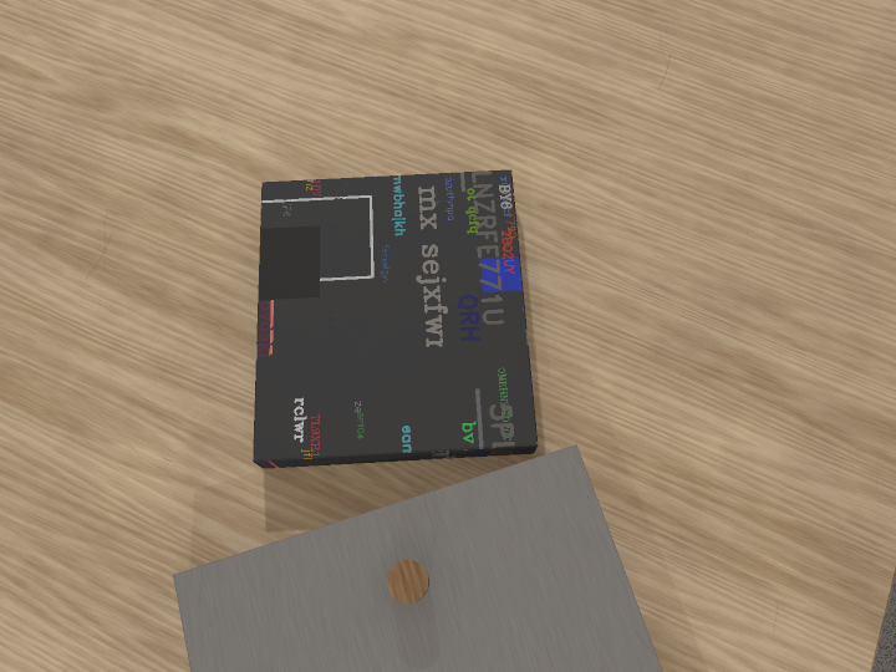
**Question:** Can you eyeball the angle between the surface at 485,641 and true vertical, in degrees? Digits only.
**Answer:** 90

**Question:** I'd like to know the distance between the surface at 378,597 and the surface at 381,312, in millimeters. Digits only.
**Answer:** 146

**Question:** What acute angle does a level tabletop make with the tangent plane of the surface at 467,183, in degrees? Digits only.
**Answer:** 0

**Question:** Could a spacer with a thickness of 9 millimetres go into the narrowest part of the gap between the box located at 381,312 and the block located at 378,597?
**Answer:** no

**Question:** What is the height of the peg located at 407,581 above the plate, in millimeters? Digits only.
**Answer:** 19

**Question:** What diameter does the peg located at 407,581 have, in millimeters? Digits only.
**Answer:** 19

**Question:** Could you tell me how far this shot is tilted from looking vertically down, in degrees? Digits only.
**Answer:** 19

